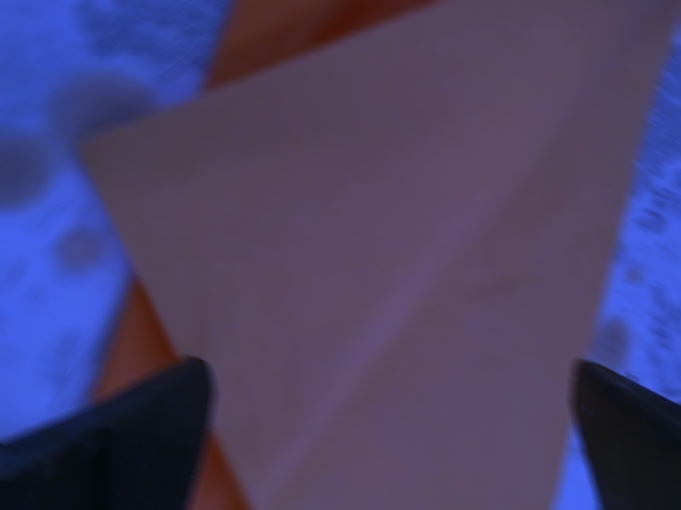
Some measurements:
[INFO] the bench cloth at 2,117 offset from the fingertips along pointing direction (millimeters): 108
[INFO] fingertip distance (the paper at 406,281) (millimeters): 123
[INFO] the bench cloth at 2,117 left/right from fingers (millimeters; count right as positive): -146
